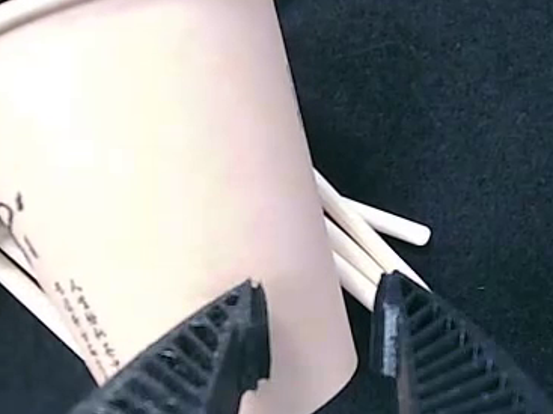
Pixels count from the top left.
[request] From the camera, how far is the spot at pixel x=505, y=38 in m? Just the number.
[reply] 0.192
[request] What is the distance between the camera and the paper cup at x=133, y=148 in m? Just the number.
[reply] 0.125
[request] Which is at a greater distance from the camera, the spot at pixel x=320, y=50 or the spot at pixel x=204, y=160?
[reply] spot at pixel x=320, y=50
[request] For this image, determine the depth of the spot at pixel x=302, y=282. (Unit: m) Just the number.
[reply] 0.135
